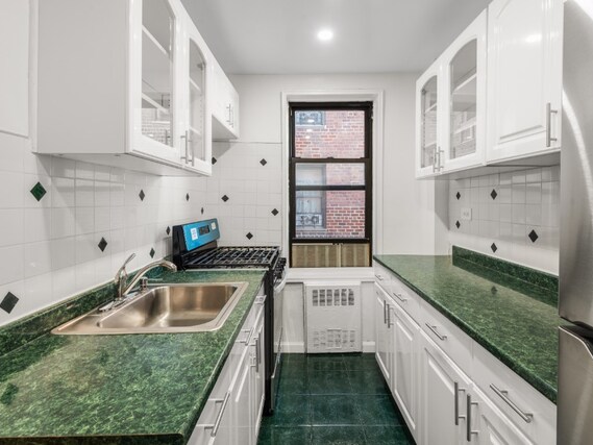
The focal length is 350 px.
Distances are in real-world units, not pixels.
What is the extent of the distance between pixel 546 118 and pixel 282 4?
1.56 m

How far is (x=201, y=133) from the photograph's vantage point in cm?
193

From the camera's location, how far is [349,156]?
3.29 metres

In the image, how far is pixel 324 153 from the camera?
10.8ft

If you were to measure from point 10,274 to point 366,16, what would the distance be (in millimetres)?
2228

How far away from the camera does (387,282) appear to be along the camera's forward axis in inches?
94.6

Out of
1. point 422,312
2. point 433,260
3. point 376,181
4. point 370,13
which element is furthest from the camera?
point 376,181

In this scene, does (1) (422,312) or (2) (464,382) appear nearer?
(2) (464,382)

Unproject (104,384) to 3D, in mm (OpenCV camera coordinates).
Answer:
(-452, 381, 838)

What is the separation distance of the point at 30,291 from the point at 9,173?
38 centimetres

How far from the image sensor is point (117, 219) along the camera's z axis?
5.52 ft

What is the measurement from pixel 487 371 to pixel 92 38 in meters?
1.63

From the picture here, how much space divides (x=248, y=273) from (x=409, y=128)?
201cm

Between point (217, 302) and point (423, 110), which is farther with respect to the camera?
point (423, 110)

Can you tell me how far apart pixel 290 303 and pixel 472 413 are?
2.05 meters

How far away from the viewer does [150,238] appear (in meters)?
2.06

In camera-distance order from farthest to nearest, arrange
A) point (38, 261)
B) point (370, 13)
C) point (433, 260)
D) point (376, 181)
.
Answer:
point (376, 181), point (433, 260), point (370, 13), point (38, 261)

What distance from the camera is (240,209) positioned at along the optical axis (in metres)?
3.18

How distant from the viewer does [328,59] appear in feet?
9.29

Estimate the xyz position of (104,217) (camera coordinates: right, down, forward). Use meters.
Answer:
(-0.85, -0.02, 1.57)

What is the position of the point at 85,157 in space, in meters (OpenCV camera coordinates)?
(-0.77, -0.24, 1.29)

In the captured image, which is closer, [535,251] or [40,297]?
[40,297]

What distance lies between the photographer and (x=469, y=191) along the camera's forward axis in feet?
8.64
